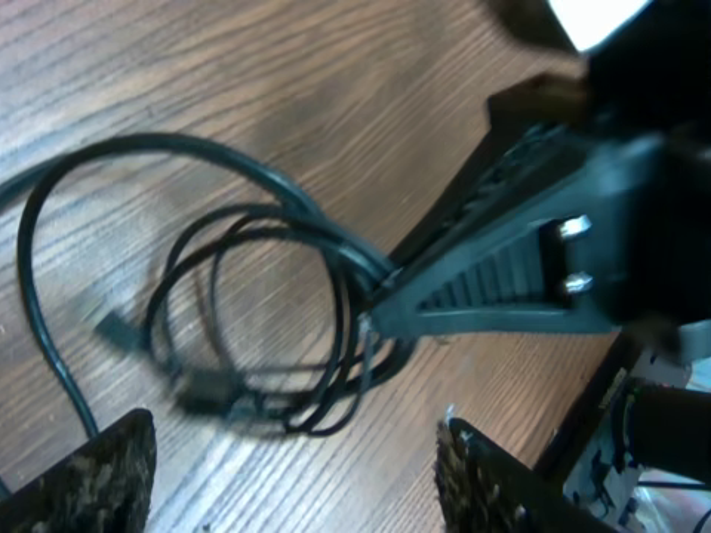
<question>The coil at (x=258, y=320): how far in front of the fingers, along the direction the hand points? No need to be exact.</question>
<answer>roughly 147 millimeters</answer>
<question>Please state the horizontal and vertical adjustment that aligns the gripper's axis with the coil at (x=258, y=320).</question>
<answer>left 23 millimeters / down 66 millimeters</answer>
